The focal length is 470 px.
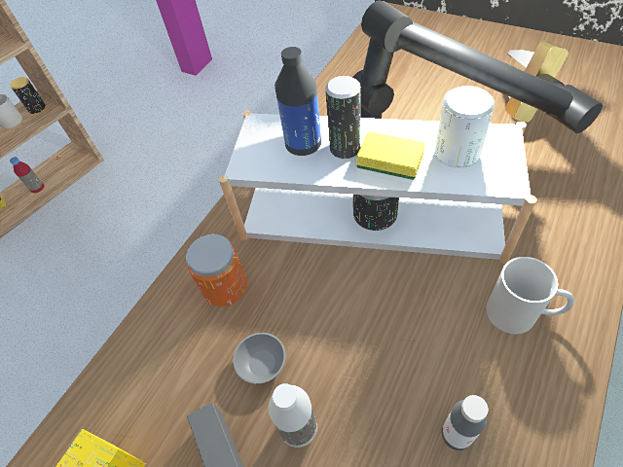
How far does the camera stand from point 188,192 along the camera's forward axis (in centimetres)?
186.8

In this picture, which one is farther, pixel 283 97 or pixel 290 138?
pixel 290 138

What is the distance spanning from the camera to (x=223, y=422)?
704 mm

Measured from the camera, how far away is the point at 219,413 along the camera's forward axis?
0.713 m

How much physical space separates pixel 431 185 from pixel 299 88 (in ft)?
0.846

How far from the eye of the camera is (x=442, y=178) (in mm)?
763

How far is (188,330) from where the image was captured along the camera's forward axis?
83.5cm

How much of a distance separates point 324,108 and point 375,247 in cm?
42.7

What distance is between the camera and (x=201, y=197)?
1.844 m

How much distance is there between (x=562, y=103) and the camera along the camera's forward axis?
815 mm

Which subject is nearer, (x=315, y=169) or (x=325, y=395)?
(x=325, y=395)

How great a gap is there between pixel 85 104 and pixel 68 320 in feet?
3.828

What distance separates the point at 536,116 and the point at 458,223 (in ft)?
1.249

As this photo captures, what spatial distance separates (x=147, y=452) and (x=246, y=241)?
1.325 ft

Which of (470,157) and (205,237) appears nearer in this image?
(470,157)

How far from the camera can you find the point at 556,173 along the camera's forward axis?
0.971 meters

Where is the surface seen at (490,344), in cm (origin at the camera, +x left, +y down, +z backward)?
(-29.2, 18.2, -77.3)

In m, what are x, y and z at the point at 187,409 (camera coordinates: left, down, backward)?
(0.198, 0.280, -0.755)

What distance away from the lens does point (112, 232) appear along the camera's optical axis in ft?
5.847

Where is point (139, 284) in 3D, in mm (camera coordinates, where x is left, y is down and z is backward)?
(594, 177, -1634)

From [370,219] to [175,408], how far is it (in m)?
0.462
